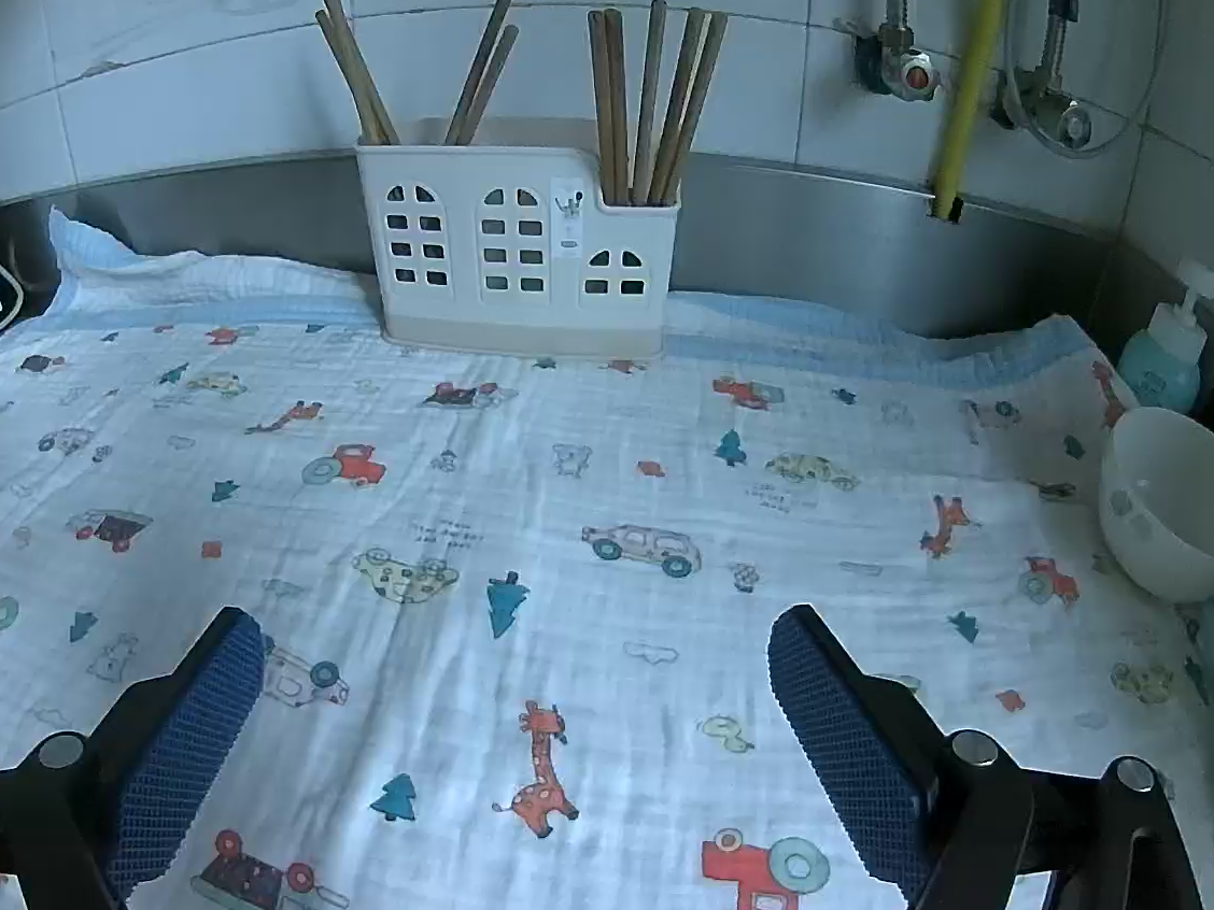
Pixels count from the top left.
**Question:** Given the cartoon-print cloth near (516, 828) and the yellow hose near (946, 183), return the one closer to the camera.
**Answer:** The cartoon-print cloth

